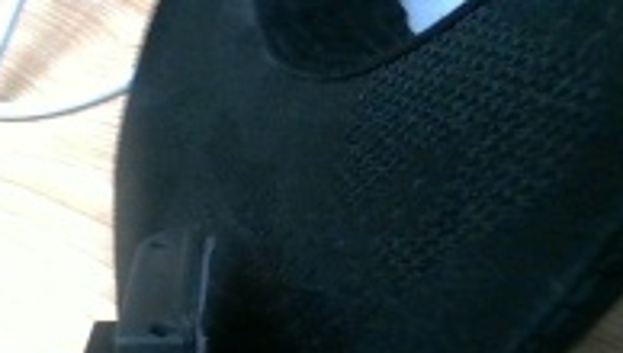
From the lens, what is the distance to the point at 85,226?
186mm

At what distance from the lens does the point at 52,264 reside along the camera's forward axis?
0.18 meters

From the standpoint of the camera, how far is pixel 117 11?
25.1cm

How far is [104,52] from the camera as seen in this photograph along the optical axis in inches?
9.29

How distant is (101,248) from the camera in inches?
7.07

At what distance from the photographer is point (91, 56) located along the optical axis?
0.24m

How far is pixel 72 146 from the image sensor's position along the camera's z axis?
0.682 feet

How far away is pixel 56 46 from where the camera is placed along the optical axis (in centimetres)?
24.5

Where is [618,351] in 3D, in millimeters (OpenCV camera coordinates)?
(58, 34, 142)

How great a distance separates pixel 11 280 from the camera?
0.587ft
